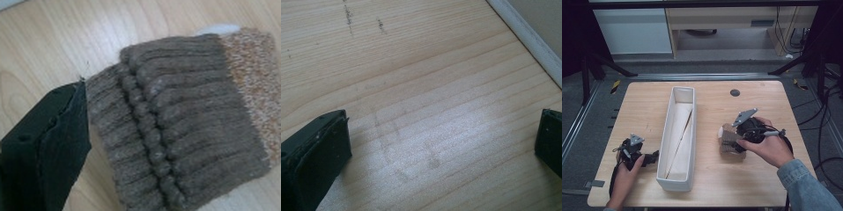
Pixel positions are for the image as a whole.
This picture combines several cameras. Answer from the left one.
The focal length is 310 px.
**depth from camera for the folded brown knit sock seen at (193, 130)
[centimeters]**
around 14.6 centimeters

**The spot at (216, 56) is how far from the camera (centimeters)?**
around 17.1 centimeters

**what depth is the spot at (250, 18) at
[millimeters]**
around 252 millimeters

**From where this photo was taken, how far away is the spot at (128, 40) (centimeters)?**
around 23.9 centimeters

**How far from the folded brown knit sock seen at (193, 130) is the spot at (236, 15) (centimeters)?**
around 15.0 centimeters

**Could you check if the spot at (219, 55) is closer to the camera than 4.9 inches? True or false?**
false

